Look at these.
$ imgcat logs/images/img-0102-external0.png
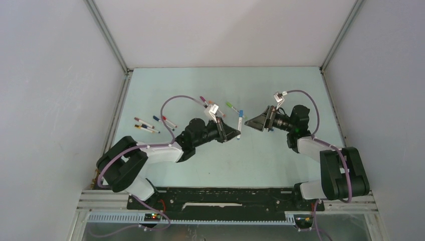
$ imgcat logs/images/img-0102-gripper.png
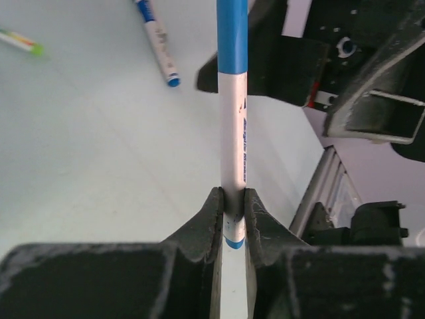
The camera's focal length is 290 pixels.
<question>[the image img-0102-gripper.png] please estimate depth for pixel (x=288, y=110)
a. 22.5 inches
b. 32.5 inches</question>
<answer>a.</answer>
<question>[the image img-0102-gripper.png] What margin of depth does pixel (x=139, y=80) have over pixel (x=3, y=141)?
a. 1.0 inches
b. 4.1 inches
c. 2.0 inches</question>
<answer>b.</answer>
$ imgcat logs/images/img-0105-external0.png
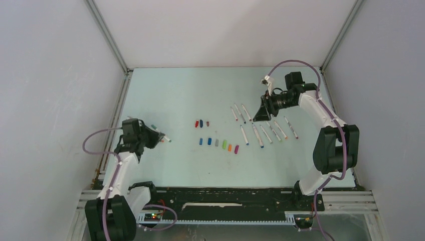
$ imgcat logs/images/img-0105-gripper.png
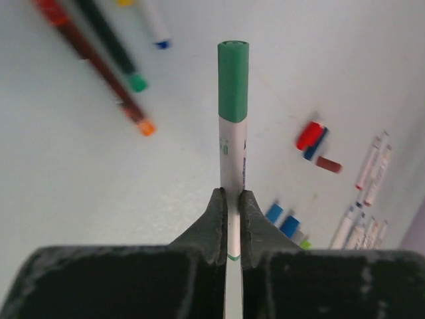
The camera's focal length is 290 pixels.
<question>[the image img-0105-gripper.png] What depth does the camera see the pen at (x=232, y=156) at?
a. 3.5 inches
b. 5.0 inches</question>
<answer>b.</answer>
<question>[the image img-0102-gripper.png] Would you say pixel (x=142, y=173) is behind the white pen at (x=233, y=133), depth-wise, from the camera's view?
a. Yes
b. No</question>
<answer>a.</answer>
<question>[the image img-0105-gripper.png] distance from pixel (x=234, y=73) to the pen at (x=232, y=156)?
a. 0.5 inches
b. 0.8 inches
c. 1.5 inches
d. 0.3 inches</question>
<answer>c.</answer>
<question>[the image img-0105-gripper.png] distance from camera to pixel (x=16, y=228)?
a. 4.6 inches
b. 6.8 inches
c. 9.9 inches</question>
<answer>b.</answer>
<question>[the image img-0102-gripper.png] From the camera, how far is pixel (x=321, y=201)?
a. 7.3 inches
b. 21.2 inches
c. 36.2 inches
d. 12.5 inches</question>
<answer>b.</answer>
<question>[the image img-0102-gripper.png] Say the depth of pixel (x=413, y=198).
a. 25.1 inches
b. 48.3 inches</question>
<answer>a.</answer>
